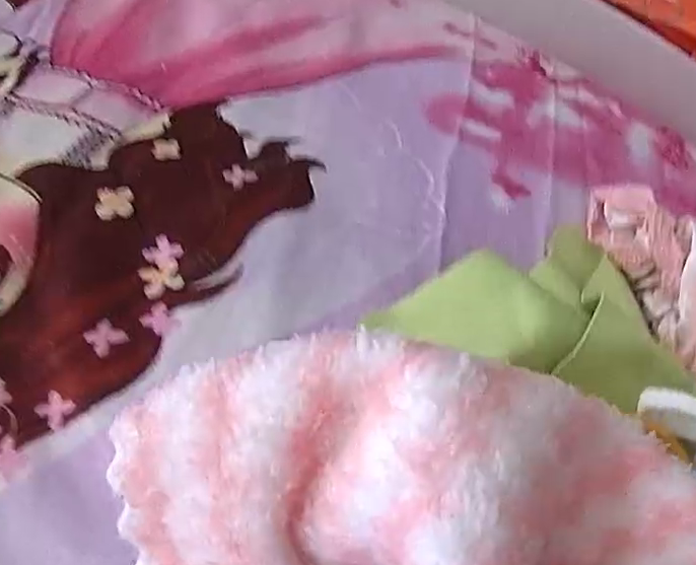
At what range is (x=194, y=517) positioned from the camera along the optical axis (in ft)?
0.38

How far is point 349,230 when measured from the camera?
0.21 metres

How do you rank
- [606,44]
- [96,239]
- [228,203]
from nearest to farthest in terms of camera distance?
[96,239] → [228,203] → [606,44]

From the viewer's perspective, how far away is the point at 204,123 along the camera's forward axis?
22.5 centimetres

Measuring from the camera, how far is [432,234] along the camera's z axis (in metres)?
0.22

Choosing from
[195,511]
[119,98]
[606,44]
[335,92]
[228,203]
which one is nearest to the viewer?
[195,511]

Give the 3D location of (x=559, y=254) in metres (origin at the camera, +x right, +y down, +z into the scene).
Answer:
(0.079, -0.013, 0.228)

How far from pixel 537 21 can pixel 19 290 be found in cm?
34.1

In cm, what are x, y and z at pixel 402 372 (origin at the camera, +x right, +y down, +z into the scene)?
(1.0, 1.6, 11.1)

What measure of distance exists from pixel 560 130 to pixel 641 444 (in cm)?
20.9

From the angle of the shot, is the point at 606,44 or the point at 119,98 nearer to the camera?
the point at 119,98

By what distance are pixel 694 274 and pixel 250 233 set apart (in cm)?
14.5

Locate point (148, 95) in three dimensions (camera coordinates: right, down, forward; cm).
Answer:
(-7.9, -7.5, 22.9)

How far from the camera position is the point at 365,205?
0.715 feet

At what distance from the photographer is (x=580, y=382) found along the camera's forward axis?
16.9cm

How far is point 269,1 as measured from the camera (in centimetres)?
29.9

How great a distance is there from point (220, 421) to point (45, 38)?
0.21 m

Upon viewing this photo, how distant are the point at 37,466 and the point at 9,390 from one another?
23 millimetres

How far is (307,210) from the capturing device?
0.685ft

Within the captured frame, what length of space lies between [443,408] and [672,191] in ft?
0.85

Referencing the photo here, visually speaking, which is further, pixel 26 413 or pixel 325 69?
pixel 325 69

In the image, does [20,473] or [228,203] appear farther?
[228,203]

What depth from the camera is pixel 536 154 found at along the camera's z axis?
272mm
